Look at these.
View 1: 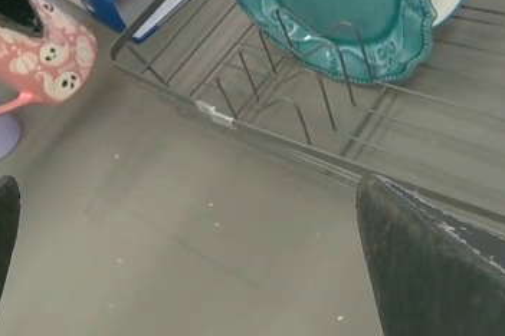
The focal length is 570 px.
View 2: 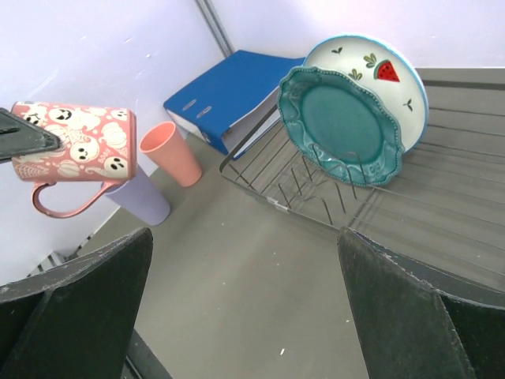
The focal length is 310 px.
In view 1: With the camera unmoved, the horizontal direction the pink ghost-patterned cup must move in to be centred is right.
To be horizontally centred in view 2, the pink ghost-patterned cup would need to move right.
